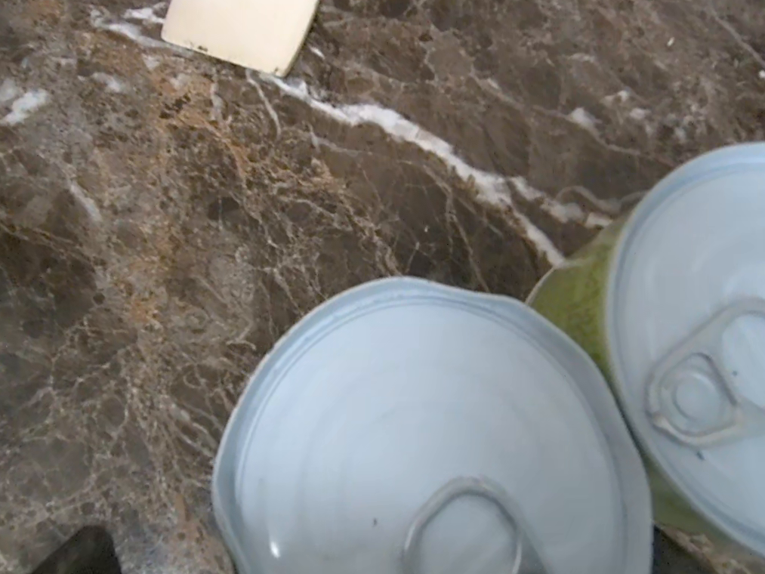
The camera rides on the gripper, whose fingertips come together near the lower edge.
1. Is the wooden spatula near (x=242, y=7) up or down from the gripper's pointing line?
up
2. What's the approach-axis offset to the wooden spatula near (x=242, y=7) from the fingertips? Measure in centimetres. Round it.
14 cm
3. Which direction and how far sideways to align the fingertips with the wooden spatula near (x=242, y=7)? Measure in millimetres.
left by 41 mm
